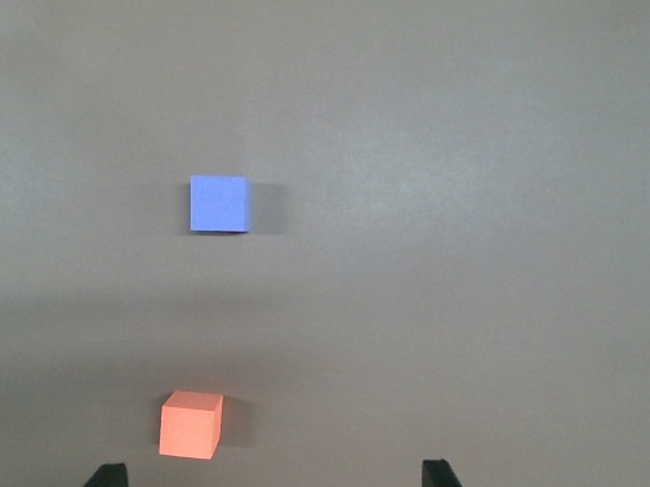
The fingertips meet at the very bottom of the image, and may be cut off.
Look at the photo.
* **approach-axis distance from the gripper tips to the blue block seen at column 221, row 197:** 39.4 centimetres
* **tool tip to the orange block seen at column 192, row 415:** 43.9 centimetres
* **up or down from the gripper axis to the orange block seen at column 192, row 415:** down
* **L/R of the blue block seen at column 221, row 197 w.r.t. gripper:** left
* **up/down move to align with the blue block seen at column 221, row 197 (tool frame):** up by 11.4 centimetres
